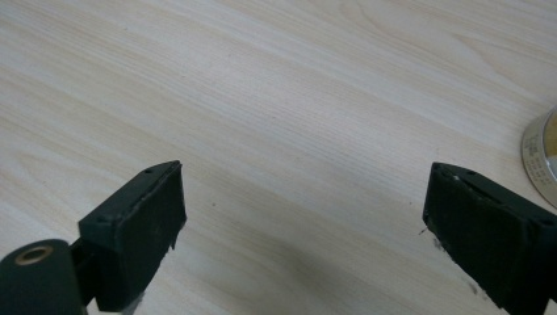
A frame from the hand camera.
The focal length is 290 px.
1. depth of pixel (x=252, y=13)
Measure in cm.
19.2 centimeters
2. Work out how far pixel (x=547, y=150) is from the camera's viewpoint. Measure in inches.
5.8 inches
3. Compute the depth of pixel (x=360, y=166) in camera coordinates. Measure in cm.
16.1 centimeters
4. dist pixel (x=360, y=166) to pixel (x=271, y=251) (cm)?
6.8 centimeters
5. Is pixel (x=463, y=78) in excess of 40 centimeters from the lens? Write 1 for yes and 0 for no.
0
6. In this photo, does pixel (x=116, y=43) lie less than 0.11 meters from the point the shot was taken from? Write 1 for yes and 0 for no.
0
